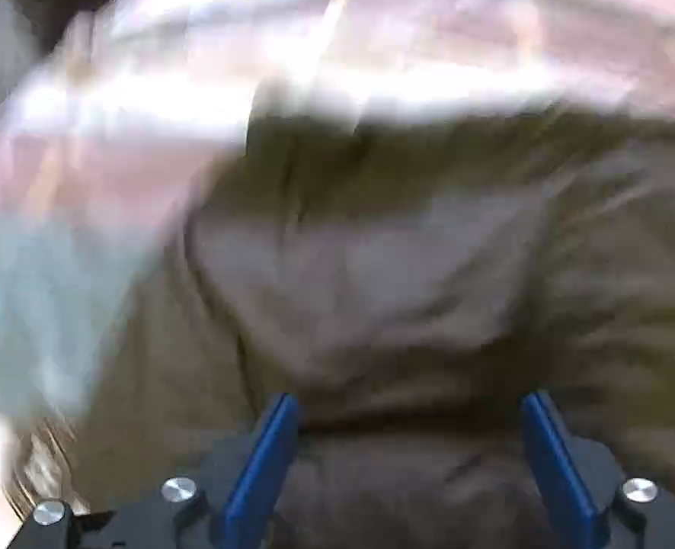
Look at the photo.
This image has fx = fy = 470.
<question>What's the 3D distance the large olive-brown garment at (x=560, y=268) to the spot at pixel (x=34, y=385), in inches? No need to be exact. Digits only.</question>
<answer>12</answer>
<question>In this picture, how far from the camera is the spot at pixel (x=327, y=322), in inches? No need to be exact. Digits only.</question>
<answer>5</answer>
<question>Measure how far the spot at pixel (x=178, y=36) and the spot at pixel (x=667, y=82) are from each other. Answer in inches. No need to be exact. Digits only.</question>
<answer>20</answer>
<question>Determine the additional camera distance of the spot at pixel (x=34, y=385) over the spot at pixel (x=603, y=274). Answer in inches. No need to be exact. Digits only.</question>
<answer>5</answer>
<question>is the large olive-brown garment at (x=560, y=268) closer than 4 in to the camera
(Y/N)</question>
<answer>N.</answer>
